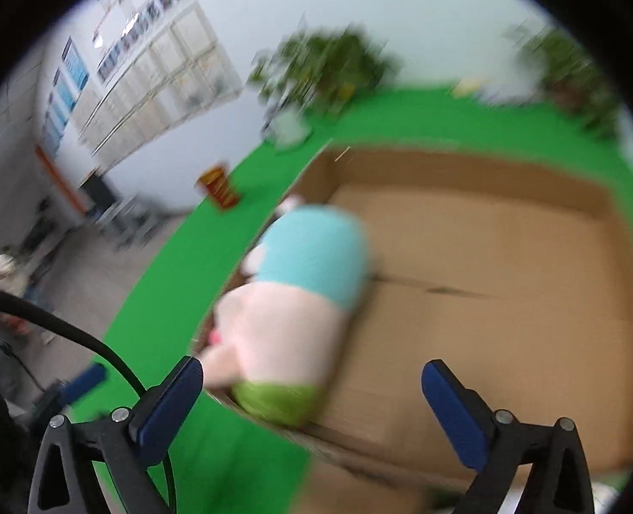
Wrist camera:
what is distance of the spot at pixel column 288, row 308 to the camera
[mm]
183 mm

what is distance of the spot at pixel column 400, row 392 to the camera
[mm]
180 mm

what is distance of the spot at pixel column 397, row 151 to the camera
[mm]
310 mm

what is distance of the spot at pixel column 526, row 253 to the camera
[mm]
224 mm

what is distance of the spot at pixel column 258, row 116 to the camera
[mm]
1142 mm

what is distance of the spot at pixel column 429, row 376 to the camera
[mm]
96 mm

